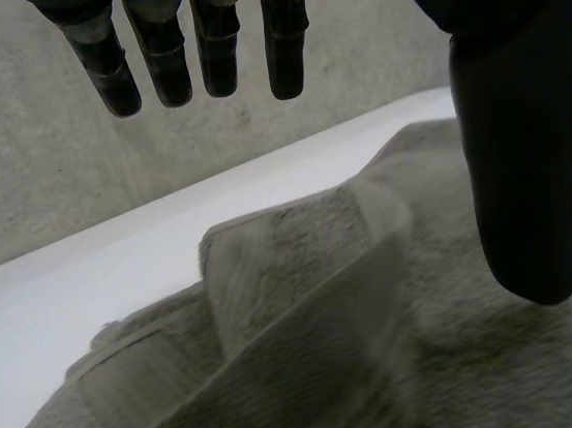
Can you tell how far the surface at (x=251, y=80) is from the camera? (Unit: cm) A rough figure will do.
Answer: That's 69cm.
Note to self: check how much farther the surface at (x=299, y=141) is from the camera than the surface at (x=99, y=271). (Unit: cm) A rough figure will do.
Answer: It's 35cm farther away.
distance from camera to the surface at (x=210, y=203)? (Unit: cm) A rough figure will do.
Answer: 52cm from the camera.
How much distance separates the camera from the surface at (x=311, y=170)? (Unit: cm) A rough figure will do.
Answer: I'd say 55cm.
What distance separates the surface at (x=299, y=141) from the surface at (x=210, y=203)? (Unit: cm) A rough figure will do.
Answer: Estimated: 28cm.
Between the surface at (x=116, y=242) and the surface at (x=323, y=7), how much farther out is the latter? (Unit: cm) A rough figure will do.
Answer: 28cm.
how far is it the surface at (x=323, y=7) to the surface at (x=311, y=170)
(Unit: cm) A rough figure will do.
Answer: About 38cm.
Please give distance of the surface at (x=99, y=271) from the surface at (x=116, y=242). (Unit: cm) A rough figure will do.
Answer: Straight line: 8cm.
